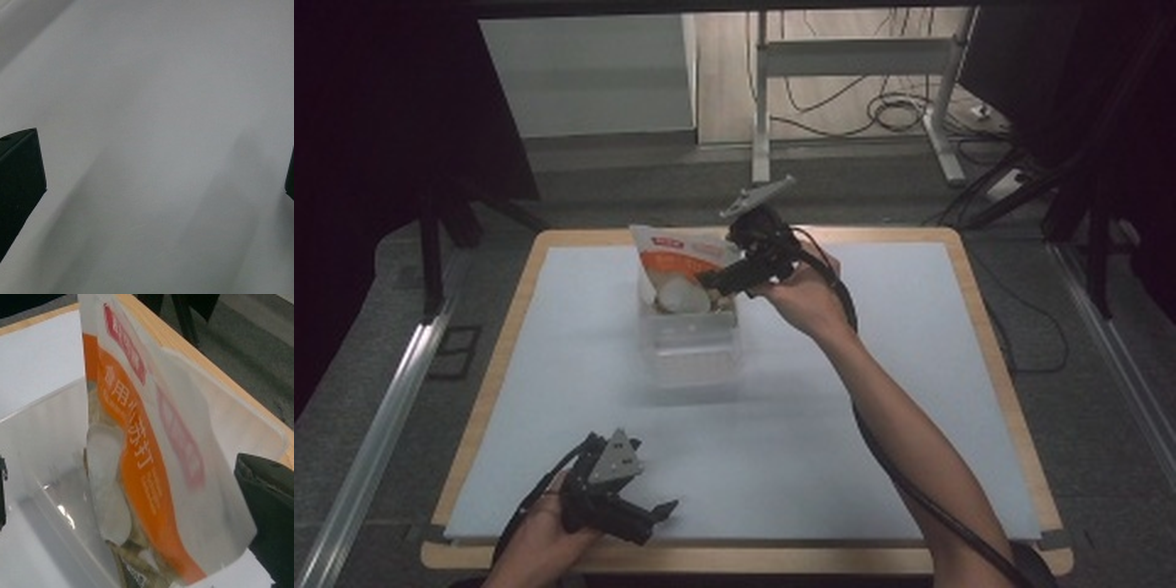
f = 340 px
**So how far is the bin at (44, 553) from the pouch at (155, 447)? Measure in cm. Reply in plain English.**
The distance separating the bin at (44, 553) and the pouch at (155, 447) is roughly 15.0 centimetres.

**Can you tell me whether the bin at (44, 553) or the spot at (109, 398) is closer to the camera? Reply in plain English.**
Comparing the bin at (44, 553) with the spot at (109, 398), the nearer to the camera is the spot at (109, 398).

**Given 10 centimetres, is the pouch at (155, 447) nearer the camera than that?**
No

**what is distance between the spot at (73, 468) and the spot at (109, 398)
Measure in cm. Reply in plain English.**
Taking depth into account, the spot at (73, 468) and the spot at (109, 398) are 11.3 centimetres apart.

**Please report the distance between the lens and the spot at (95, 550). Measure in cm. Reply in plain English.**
In camera coordinates, the spot at (95, 550) has a depth of 26.0 centimetres.

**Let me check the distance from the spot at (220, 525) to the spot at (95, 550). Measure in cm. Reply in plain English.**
The distance from the spot at (220, 525) to the spot at (95, 550) is 16.8 centimetres.

